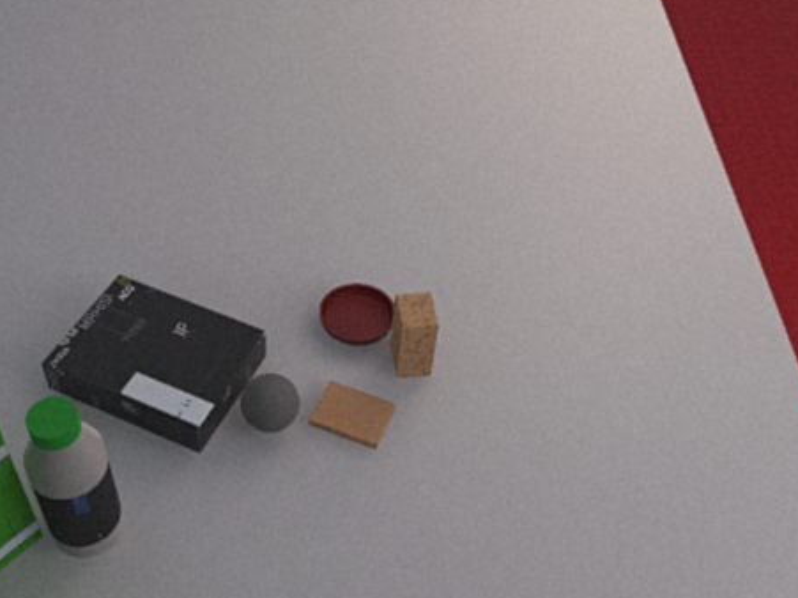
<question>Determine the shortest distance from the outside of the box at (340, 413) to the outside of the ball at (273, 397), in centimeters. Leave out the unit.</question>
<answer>1.1</answer>
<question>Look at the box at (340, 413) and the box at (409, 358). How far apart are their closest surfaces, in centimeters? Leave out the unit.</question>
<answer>2.7</answer>
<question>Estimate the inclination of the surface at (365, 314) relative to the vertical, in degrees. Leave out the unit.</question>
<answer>90</answer>
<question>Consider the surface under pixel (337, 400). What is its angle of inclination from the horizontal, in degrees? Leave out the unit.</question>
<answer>0</answer>
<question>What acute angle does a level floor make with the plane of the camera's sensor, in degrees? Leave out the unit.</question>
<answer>43</answer>
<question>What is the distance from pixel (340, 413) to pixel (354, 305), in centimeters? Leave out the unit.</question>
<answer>11.2</answer>
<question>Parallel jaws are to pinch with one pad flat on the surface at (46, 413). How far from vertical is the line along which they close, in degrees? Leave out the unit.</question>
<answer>0</answer>
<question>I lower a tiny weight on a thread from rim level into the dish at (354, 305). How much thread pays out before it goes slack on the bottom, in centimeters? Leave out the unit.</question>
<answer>0.9</answer>
